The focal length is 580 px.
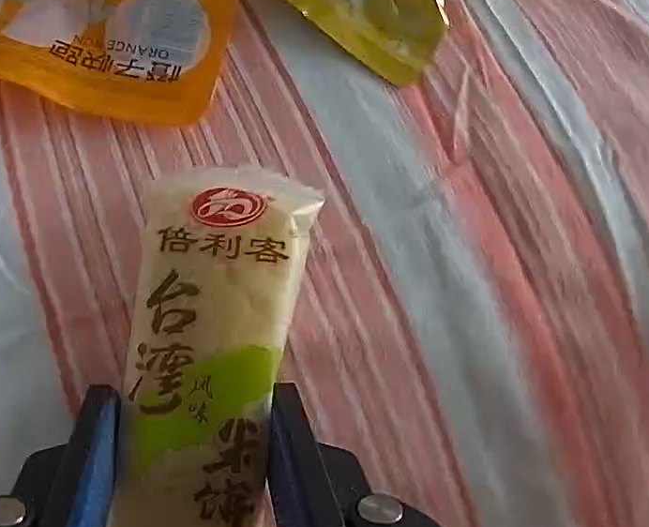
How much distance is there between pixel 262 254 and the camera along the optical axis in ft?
0.397

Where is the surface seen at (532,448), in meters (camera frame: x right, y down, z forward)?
(0.058, 0.049, 0.143)

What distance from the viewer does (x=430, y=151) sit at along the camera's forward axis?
165 mm

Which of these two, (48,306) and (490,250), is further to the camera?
(490,250)

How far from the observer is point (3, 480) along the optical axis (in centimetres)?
10.9

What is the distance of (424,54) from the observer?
0.173m

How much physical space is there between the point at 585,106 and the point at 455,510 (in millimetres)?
144

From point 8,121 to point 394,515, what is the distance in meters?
0.136

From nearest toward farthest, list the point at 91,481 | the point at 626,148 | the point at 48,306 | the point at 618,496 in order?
the point at 91,481, the point at 48,306, the point at 618,496, the point at 626,148

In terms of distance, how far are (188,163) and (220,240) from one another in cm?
3.6

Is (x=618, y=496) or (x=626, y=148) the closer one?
(x=618, y=496)

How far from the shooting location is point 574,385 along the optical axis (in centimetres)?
15.2

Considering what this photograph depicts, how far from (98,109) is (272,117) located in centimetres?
4.8

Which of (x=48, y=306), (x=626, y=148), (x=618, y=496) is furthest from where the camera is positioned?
(x=626, y=148)

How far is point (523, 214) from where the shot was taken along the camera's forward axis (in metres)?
0.166

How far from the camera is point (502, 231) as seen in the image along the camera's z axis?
162 mm

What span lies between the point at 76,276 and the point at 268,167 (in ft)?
0.188

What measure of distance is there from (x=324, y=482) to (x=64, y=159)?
0.106 metres

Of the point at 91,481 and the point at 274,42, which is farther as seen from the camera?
the point at 274,42

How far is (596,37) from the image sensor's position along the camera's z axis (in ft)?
0.688

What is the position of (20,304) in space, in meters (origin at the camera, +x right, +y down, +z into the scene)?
(-0.072, 0.010, 0.123)

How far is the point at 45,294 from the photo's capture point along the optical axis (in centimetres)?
12.6

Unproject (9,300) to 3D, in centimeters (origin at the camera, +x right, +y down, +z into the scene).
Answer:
(-7.5, 0.9, 12.3)
